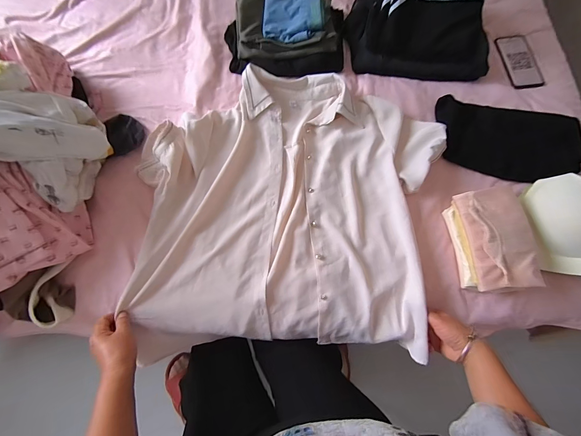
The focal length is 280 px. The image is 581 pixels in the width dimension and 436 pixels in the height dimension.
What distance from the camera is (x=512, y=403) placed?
393 mm

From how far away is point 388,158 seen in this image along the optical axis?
0.60 m

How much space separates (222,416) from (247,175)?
0.46 m

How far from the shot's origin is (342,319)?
536 millimetres

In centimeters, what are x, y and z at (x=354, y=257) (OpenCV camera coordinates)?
(12.6, 7.7, 55.1)

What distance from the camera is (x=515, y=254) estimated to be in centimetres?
49.3

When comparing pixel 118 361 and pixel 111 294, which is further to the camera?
pixel 111 294

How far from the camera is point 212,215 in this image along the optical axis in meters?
0.57

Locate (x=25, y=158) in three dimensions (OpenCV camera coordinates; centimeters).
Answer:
(-42.8, -9.7, 45.4)

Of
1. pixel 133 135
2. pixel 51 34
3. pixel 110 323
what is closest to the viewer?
pixel 110 323

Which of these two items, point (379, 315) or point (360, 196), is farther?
point (360, 196)

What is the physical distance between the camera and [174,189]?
0.55 metres

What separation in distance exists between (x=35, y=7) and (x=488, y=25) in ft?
3.94

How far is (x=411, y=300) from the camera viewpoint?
20.58 inches

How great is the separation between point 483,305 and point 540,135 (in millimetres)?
374

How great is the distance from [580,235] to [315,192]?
0.48m

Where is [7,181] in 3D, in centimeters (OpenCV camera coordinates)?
(-45.4, -5.9, 45.0)

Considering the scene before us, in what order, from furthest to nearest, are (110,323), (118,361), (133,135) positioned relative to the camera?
(133,135)
(110,323)
(118,361)

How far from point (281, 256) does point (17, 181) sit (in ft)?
1.50

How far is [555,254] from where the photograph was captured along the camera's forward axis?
0.53 m

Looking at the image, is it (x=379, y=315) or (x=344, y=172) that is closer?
(x=379, y=315)

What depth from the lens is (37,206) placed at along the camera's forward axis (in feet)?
1.56

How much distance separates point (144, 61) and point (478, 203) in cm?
81.0
